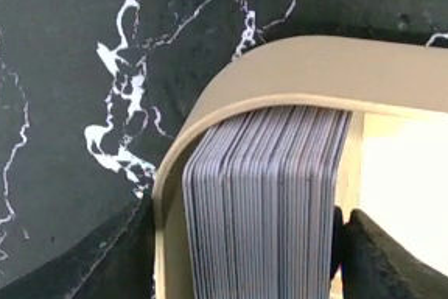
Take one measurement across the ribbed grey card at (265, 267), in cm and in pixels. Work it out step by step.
Physical size ≈ 3.0 cm
Opposite edges: (192, 262), (329, 273)
Size in pixels = √((329 − 192)² + (273 − 262)²) = 137 px
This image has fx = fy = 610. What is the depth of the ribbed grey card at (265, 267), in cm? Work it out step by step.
Distance = focal length × physical size / size in pixels = 610 × 3.0 / 137 = 13.4 cm
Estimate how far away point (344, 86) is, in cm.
12.8
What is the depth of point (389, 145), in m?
0.173
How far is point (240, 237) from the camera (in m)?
0.129
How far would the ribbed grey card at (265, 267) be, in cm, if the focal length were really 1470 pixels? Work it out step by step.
Distance = focal length × physical size / size in pixels = 1470 × 3.0 / 137 = 32.2 cm
